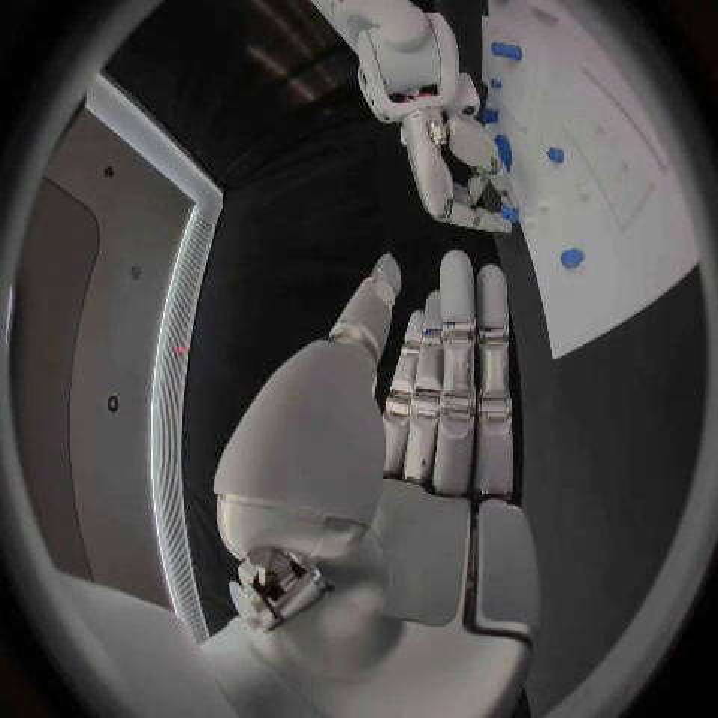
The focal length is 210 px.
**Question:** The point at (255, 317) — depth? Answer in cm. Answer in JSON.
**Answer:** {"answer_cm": 90.5}

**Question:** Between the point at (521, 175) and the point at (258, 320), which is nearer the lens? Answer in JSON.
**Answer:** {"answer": "point at (521, 175)"}

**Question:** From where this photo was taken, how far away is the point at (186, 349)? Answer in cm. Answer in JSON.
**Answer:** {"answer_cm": 107.8}

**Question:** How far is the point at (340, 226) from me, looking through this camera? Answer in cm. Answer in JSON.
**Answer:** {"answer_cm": 84.3}

